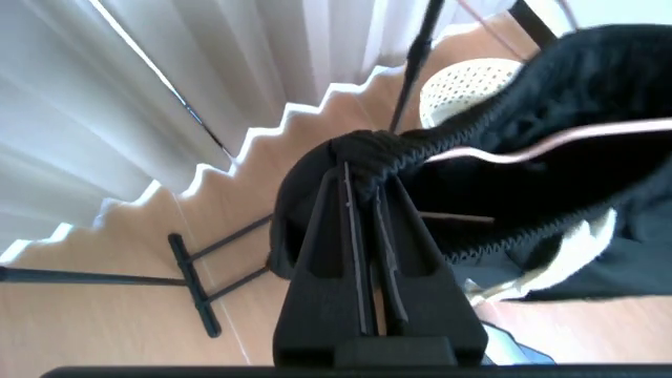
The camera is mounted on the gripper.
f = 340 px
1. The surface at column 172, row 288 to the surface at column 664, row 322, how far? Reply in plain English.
Somewhere around 67.8 inches.
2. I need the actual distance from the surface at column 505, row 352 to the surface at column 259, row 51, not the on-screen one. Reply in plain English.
I'd say 43.1 inches.
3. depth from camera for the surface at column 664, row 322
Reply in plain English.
Approximately 45.4 inches.
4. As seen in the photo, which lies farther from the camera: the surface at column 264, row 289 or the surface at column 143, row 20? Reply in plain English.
The surface at column 264, row 289, by depth.
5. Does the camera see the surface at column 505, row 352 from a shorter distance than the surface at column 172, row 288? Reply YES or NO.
YES
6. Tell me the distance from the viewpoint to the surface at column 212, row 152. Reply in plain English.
51.1 inches.
